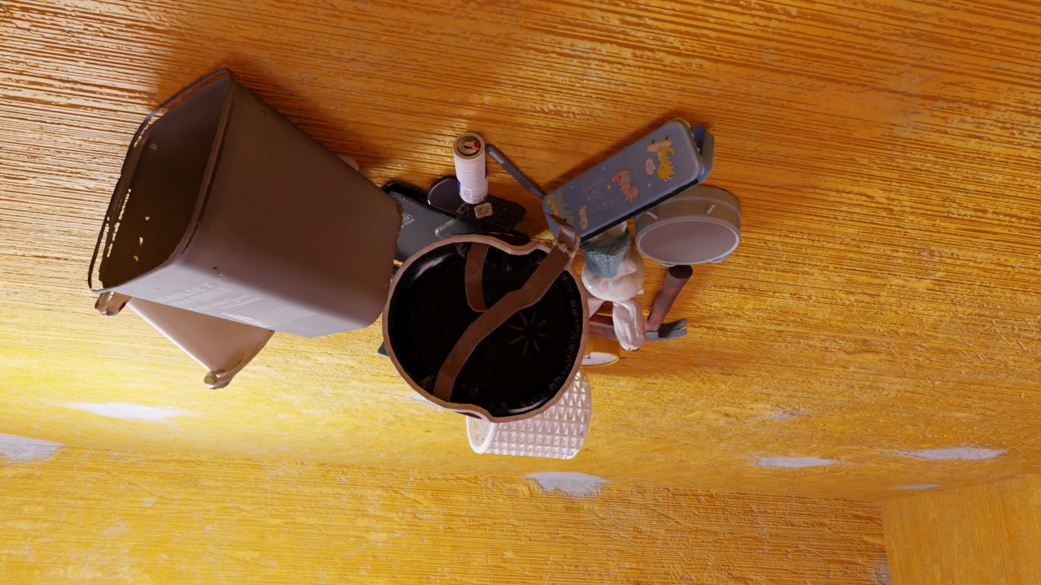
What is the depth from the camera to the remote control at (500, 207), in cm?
86.1
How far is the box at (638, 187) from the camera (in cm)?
76.8
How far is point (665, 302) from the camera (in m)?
1.104
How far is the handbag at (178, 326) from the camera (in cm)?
99.0
